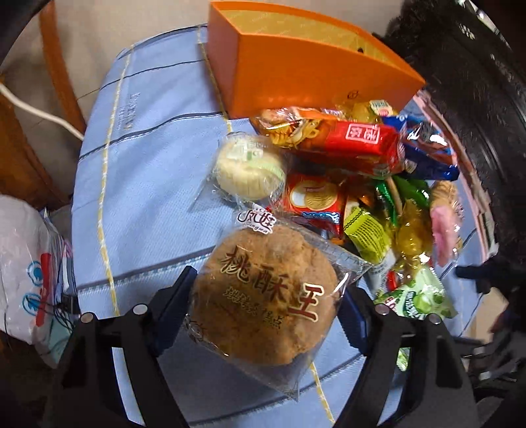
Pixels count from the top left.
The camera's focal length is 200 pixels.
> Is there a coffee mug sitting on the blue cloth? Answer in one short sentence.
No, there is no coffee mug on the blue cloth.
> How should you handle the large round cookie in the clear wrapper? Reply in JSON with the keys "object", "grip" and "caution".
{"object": "large round cookie in a clear wrapper", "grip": "hold it gently by opposite sides", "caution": "avoid squeezing hard, since the cookie may crumble"}
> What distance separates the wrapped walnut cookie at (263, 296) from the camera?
roughly 8.8 centimeters
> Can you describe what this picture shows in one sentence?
A black gripper is at a large round brown cookie in clear wrapping, on a blue cloth with a pile of colorful packaged snacks and an orange box behind it.
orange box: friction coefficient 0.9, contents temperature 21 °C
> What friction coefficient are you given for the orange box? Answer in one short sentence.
The orange box's friction coefficient is given as 0.9.
